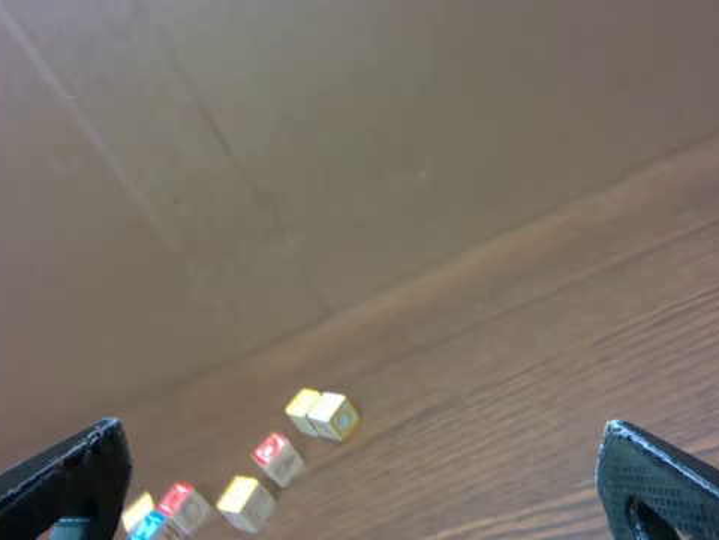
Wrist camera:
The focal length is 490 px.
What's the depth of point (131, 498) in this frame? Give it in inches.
Approximately 21.7 in.

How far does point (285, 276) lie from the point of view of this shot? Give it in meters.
Somewhere near 0.667 m.

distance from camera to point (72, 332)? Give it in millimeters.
723 mm from the camera.

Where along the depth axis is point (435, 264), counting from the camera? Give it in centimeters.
It's 64.9 cm away.

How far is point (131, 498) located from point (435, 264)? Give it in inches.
I get 18.1 in.

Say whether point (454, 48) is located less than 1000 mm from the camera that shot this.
Yes

